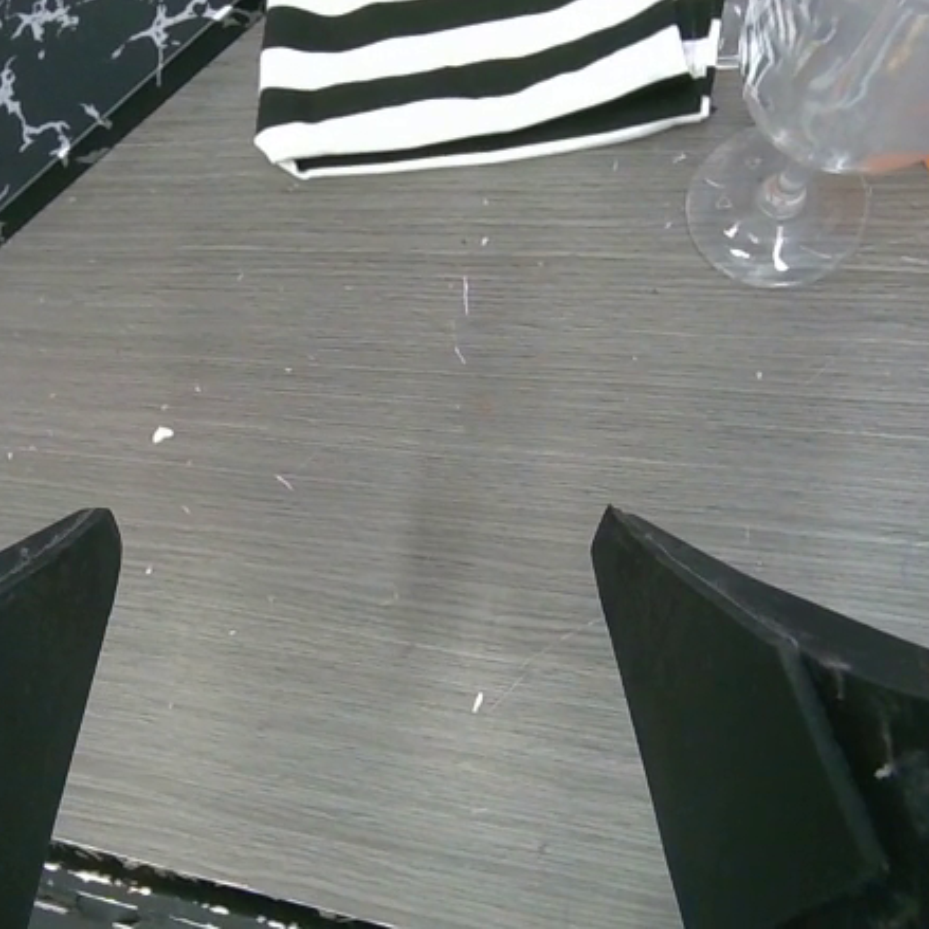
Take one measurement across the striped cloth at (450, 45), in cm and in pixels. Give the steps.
Real size ≈ 19.3 cm
Opposite edges: (265, 45), (716, 45)
Size in the image = 716 − 265 = 451 px
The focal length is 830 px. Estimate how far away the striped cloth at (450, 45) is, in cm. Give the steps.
Depth = focal length × real size ÷ size in the image = 830 × 19.3 ÷ 451 = 35.5 cm
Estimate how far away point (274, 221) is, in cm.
38.6
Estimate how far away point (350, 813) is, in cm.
34.6
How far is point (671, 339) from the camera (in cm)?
33.7
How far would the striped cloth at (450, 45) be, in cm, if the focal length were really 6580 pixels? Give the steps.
Depth = focal length × real size ÷ size in the image = 6580 × 19.3 ÷ 451 = 281.6 cm
